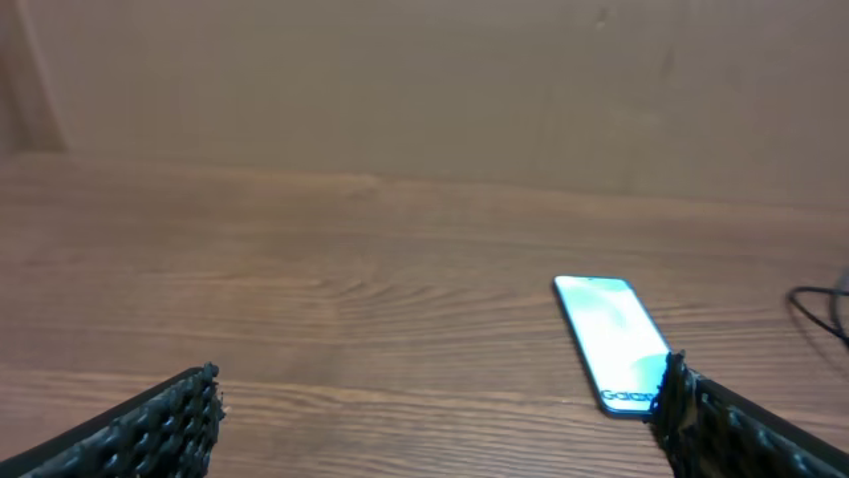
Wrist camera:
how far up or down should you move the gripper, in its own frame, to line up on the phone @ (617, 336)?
15.9 centimeters down
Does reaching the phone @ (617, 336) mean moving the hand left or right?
Right
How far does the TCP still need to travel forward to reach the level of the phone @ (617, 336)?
21.8 centimeters
